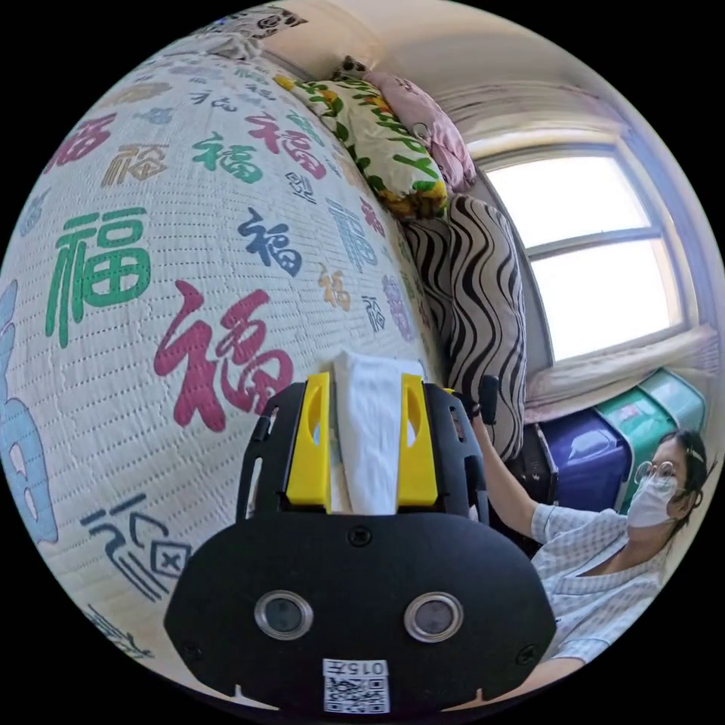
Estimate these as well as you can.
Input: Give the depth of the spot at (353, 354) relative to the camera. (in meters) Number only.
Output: 0.275
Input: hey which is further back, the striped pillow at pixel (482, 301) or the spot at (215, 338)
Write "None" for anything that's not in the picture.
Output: striped pillow at pixel (482, 301)
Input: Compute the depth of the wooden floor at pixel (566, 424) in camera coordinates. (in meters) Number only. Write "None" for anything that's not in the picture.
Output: None
